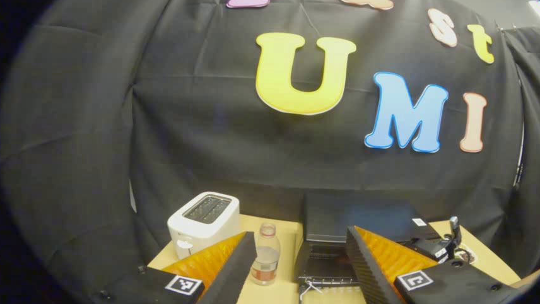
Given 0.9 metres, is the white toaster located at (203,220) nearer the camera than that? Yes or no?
yes
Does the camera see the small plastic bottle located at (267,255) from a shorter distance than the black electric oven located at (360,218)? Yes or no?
yes
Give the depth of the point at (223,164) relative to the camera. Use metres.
0.753
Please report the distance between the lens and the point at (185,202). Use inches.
32.3
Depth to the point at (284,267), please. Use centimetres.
49.8
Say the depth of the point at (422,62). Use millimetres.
568
